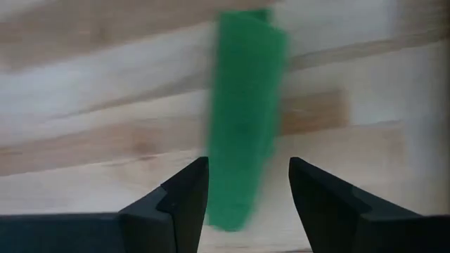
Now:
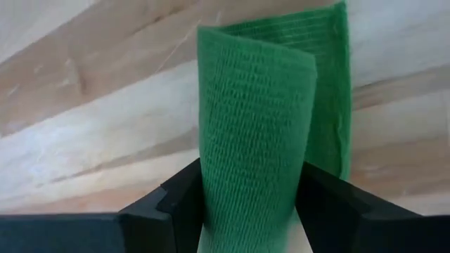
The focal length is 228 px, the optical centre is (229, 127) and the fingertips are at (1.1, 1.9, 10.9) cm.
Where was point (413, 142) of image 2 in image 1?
[324, 93]
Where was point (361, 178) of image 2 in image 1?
[293, 116]
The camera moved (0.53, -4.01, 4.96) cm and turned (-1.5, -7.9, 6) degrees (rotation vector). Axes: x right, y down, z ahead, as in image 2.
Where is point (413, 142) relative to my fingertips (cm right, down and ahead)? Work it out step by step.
Match in image 1: (324, 93)
Lens distortion: small
Corrected for the turn = (324, 93) rotated by (1.5, 7.9, -6) degrees = (359, 72)
Disparity in y = 72 - 142 = -70 px
Pixels from centre = 72 - 127 = -55 px
Depth = (focal length · move down - pixels from centre · move ahead) / disparity = (228 · (-4.01) - (-55) · 4.96) / (-70) = (-914.28 - (-272.8)) / (-70) = -641.48 / (-70) = 9.2 cm
Right of the camera = (x - centre x) · depth / focal length = (413 - 229) · 9.2 / 228 = 7.4 cm
Down from the camera = (y - centre y) · depth / focal length = (142 - 127) · 9.2 / 228 = 0.6 cm
From the fingertips = (right, down, depth) - fingertips = (7.4, 0.6, 9.2) - (1.1, 1.9, 10.9) = (6.3, -1.3, -1.7) cm
Between the fingers? no
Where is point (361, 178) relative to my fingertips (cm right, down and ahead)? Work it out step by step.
Match in image 1: (293, 116)
Lens distortion: small
Corrected for the turn = (293, 116) rotated by (1.5, 7.9, -6) degrees = (327, 101)
Disparity in y = 101 - 178 = -77 px
Pixels from centre = 101 - 127 = -26 px
Depth = (focal length · move down - pixels from centre · move ahead) / disparity = (228 · (-4.01) - (-26) · 4.96) / (-77) = (-914.28 - (-128.96)) / (-77) = -785.32 / (-77) = 10.2 cm
Right of the camera = (x - centre x) · depth / focal length = (361 - 229) · 10.2 / 228 = 5.9 cm
Down from the camera = (y - centre y) · depth / focal length = (178 - 127) · 10.2 / 228 = 2.3 cm
From the fingertips = (right, down, depth) - fingertips = (5.9, 2.3, 10.2) - (1.1, 1.9, 10.9) = (4.8, 0.4, -0.7) cm
Between the fingers? maybe
